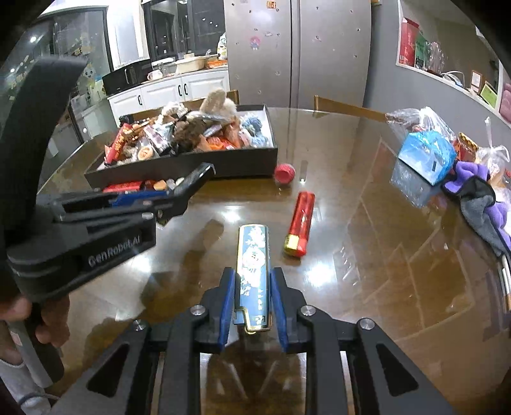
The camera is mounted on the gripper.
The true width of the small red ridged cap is 2.6 cm.
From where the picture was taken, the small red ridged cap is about 22.6 cm away.
